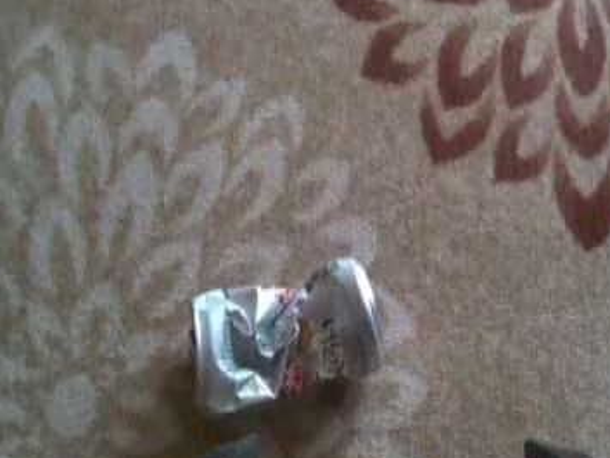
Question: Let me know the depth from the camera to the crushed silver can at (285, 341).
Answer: 33.4 cm

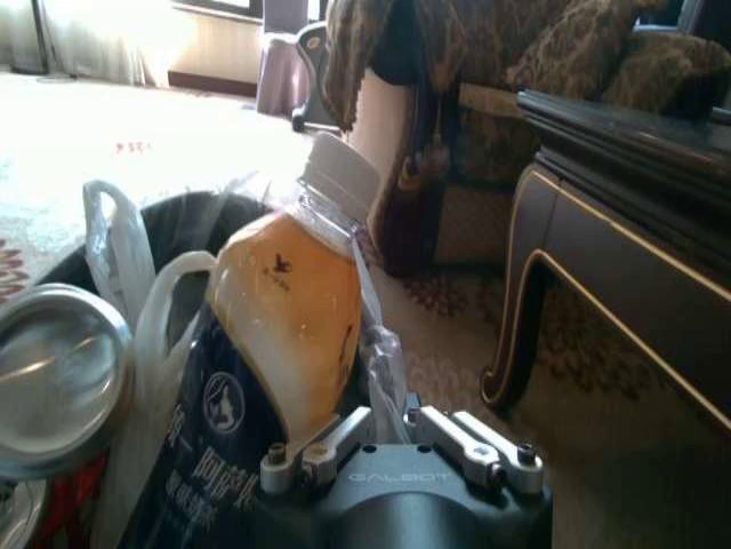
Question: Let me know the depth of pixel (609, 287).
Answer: 56.2 cm

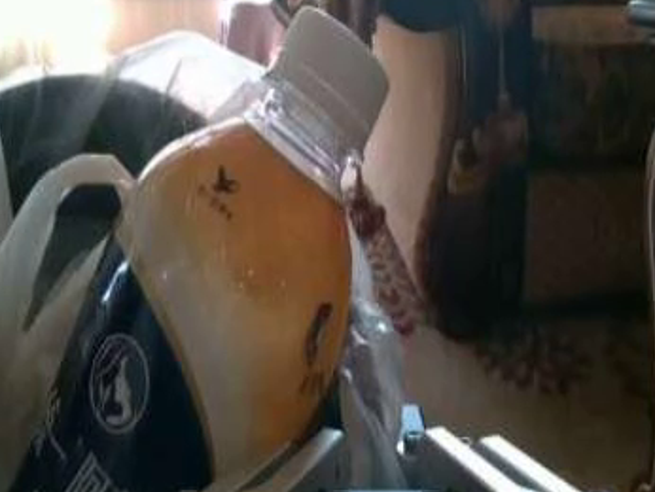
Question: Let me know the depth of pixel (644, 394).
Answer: 99.7 cm

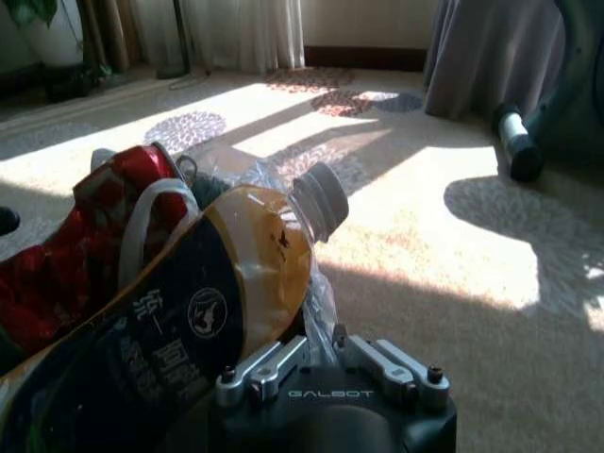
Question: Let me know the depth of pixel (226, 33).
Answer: 198.7 cm

